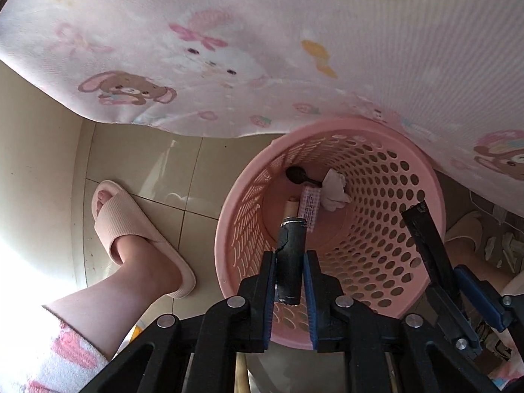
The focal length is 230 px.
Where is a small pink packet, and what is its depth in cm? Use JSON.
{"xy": [310, 207], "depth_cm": 36.3}
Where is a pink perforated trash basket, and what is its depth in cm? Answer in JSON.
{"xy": [393, 217], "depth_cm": 29.9}
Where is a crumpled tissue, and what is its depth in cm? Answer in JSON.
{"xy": [335, 190], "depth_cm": 39.6}
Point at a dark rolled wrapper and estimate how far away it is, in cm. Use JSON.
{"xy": [291, 259], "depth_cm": 12.2}
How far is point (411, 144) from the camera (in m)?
0.19
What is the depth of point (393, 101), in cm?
9.4
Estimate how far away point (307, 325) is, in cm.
24.3
